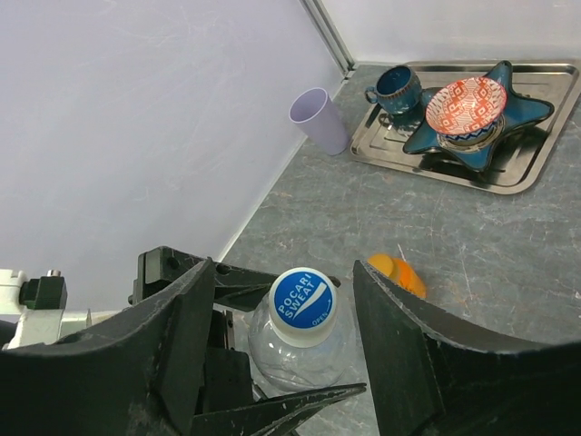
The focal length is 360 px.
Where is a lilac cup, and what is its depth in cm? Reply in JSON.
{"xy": [313, 113], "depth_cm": 72.8}
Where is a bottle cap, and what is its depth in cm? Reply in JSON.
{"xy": [303, 294], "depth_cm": 15.3}
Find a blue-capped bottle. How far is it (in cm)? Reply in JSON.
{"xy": [301, 335], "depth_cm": 15.4}
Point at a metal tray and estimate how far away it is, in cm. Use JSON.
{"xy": [519, 159], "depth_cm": 53.9}
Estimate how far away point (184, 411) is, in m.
0.103
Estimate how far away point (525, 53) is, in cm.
60.9
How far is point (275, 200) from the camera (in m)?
0.805
